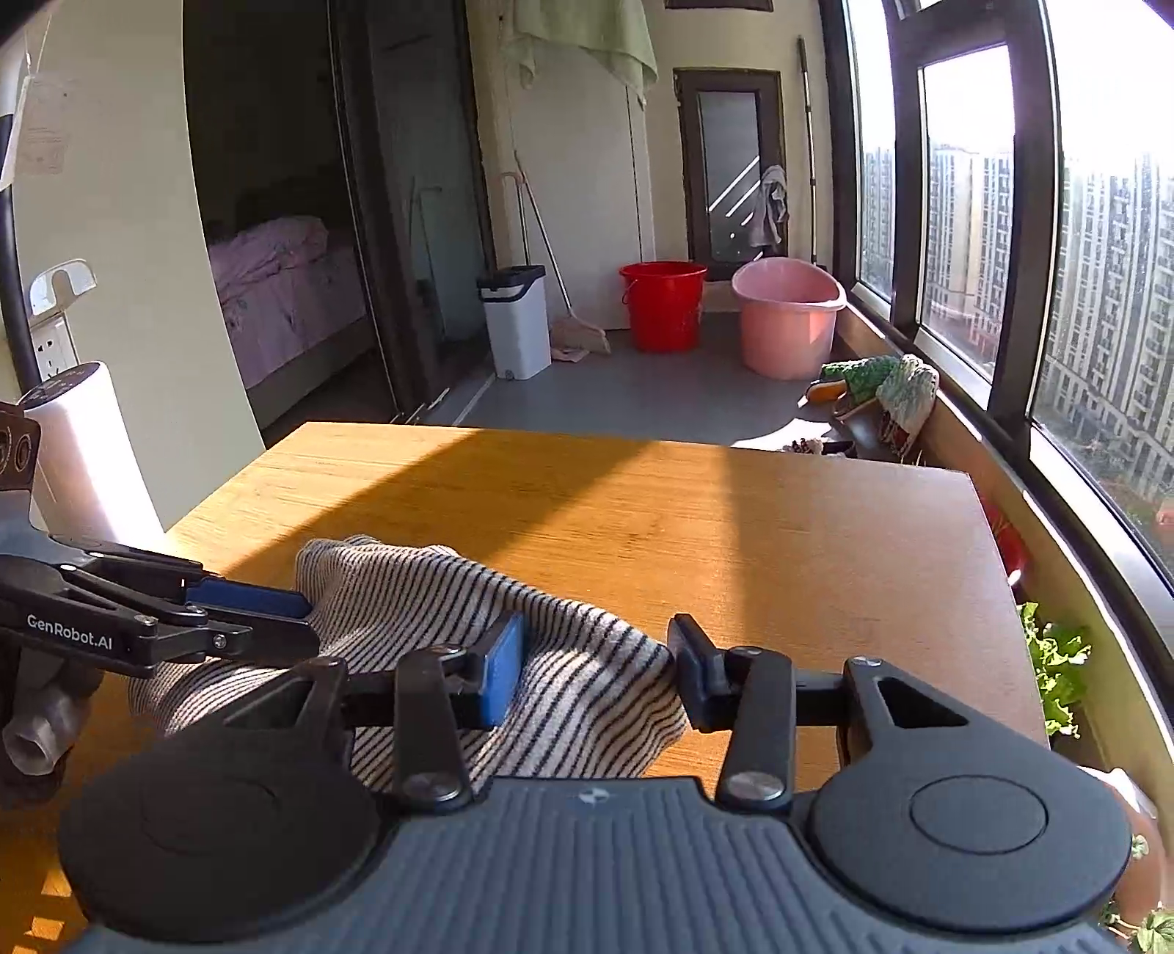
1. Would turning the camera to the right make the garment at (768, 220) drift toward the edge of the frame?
No.
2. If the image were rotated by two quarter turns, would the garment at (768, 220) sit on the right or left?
Left.
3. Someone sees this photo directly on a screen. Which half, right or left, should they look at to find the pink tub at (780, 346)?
Right.
